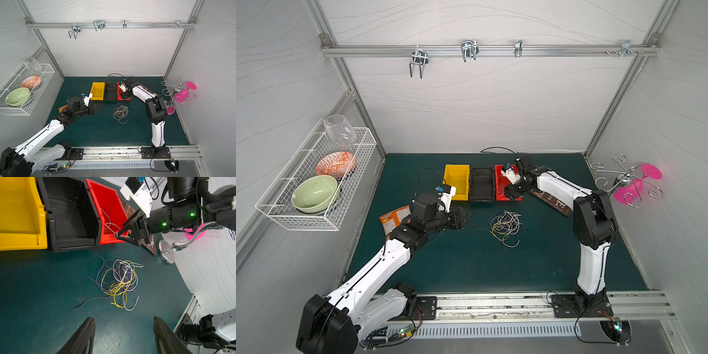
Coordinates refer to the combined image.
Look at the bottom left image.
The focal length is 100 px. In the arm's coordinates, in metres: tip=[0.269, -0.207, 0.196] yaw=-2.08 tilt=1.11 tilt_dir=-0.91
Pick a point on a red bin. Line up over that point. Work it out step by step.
Red bin: pixel (106, 202)
Spot straight below the gripper: (71, 324)
Offset right in the image: about 0.028 m
Offset up in the image: about 0.390 m
Image right, in the arm's axes = (cos(yaw), sin(yaw)) = (cos(-2.08), sin(-2.08)) = (-0.487, -0.873)
Image up, in the arm's axes = (-sin(yaw), cos(yaw)) = (0.873, -0.487)
Move = offset right * image right + offset up * image up = 0.028 * (-0.487, -0.873) + 0.390 * (0.873, -0.487) = (0.327, -0.214) m
Target = tip + move = (0.269, -0.207) + (0.327, -0.214) = (0.596, -0.421) m
Distance to move = sqrt(0.327^2 + (-0.214)^2) = 0.391 m
Lined up already (within 0.02 m)? 0.391 >= 0.02, so no
